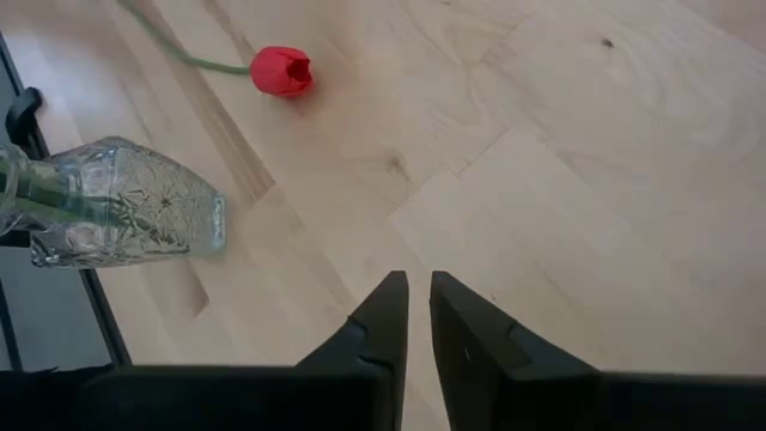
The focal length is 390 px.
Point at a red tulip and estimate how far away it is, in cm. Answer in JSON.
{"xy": [280, 73], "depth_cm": 24.8}
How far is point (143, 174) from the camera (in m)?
0.22
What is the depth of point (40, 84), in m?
0.42
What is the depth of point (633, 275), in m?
0.19
